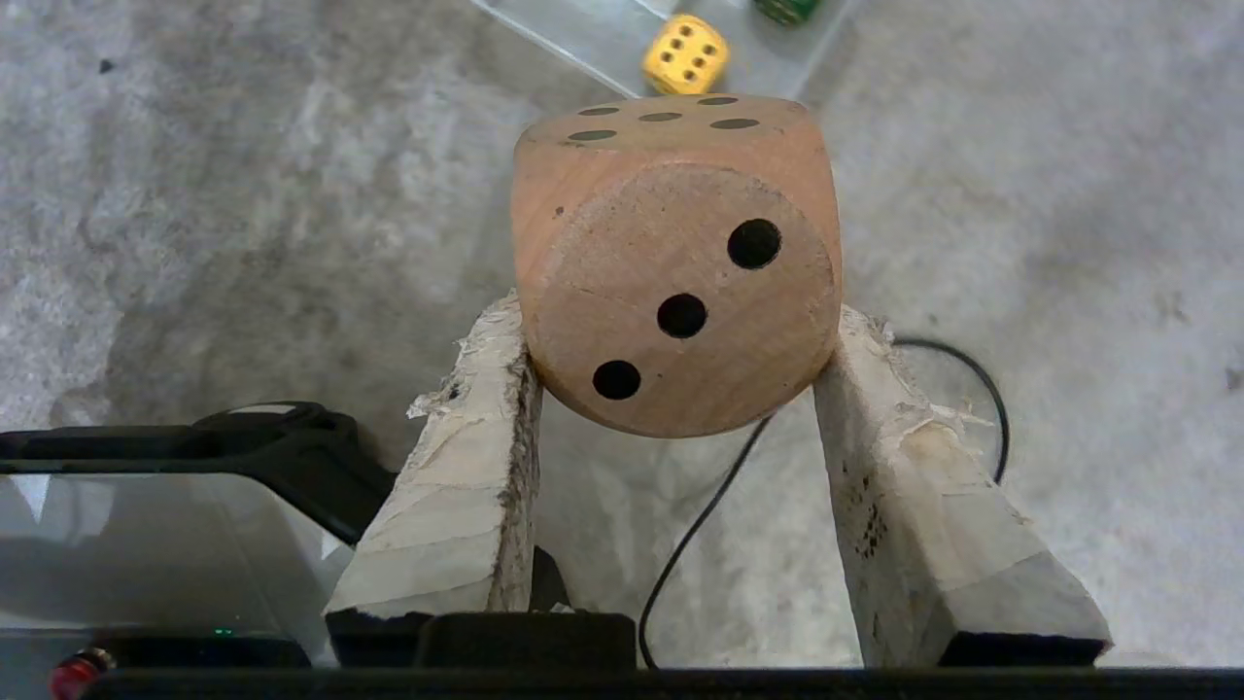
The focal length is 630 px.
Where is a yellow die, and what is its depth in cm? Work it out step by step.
Position in the image: (688, 52)
Opposite edges: (655, 39), (716, 79)
Size in pixels = sqrt((716 - 655)^2 + (79 - 39)^2) = 73 px
Real size ≈ 5.3 cm
Distance from the camera = focal length * real size / size in pixels = 630 * 5.3 / 73 = 45.7 cm
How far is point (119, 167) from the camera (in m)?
0.552
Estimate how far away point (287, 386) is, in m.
0.581
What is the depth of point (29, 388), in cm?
59.8
